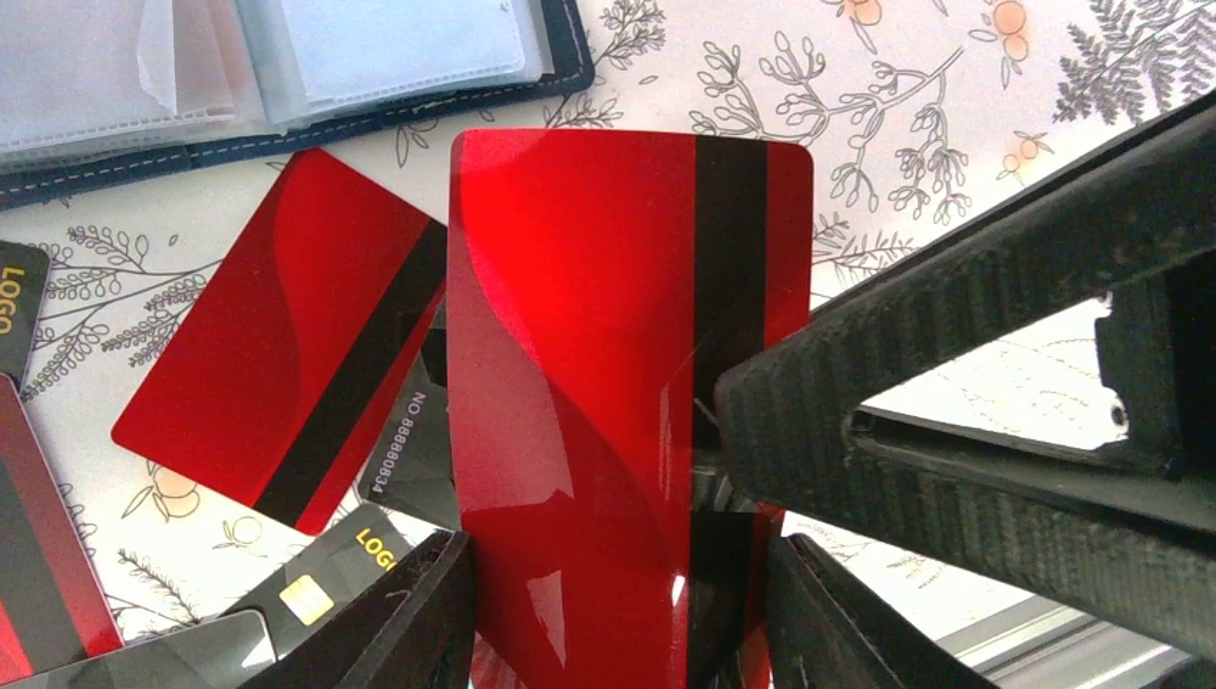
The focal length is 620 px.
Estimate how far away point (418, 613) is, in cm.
6.8
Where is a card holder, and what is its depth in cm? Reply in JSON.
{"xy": [39, 185], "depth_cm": 13.8}
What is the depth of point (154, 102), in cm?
13.3
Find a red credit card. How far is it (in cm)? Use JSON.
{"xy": [255, 412], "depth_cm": 15.2}
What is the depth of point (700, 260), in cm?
8.9
